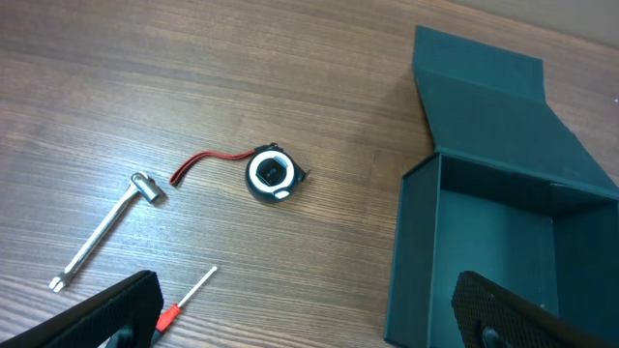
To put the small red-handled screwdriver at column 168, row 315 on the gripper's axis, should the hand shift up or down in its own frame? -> down
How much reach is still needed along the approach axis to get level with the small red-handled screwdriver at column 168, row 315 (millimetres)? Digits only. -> 129
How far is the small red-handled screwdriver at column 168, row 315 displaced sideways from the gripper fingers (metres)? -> 0.129 left
